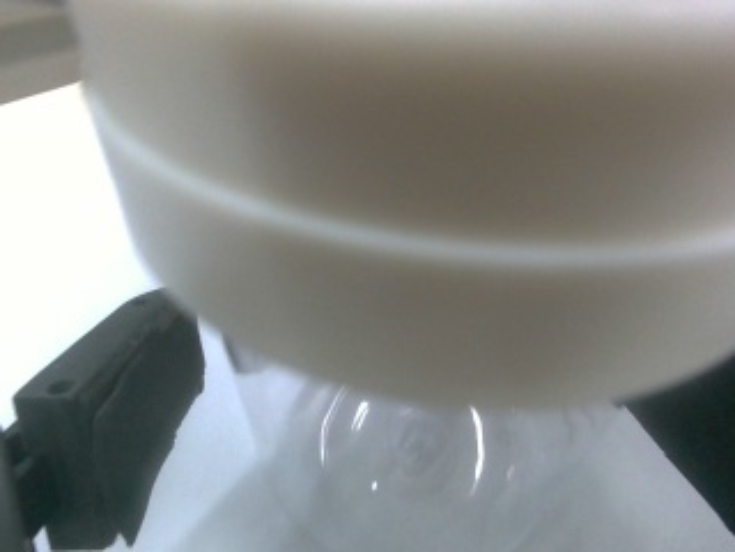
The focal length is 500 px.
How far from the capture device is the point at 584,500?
0.122 metres

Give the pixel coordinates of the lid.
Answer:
[446,231]

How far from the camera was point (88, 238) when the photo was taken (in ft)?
0.611

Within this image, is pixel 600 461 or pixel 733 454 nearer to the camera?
pixel 733 454

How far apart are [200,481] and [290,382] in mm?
35

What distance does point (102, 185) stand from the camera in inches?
8.31

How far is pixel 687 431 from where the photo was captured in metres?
0.073

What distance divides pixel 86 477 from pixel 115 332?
0.021 m

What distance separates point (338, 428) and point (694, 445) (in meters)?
0.084

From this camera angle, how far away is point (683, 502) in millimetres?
122

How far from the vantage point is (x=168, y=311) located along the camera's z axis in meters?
0.084

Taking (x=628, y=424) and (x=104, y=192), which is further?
(x=104, y=192)

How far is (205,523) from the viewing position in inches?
4.52

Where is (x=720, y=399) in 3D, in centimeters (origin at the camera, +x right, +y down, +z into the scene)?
(4.7, 1.7, 6.7)

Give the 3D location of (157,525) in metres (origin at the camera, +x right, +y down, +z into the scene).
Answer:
(-0.049, 0.058, 0.114)

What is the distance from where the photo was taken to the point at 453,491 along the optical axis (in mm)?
122

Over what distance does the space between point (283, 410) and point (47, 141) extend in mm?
193

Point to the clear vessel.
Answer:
[412,458]
